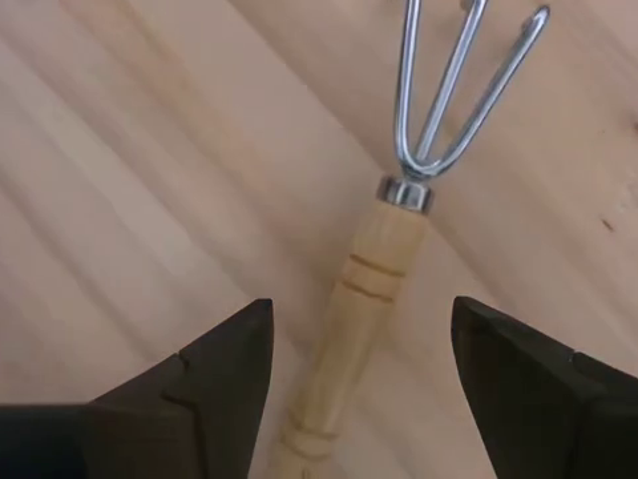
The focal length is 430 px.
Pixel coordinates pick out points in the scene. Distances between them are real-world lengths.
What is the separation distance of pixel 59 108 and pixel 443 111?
4.61 inches

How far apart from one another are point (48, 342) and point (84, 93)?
0.079m

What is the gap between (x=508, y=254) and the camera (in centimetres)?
13.1

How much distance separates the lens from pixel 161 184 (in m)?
0.133

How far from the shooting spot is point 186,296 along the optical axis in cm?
13.4

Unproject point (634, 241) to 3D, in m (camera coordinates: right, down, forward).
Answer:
(0.097, 0.001, 0.130)

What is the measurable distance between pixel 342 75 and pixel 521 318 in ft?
0.304

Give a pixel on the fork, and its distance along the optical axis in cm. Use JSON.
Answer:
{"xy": [370, 268], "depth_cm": 11.2}

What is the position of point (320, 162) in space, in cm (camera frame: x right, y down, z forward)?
(0.1, -2.3, 13.1)

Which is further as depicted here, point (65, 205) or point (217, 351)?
point (65, 205)

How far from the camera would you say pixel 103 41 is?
0.431 ft

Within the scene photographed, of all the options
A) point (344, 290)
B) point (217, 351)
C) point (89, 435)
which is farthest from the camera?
point (344, 290)

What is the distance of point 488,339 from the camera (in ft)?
0.282

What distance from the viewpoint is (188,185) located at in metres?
0.133

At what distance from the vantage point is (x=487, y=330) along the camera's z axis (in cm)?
8.7

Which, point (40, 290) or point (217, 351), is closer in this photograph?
point (217, 351)

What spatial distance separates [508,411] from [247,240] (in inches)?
3.34

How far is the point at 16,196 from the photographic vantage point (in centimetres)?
13.4
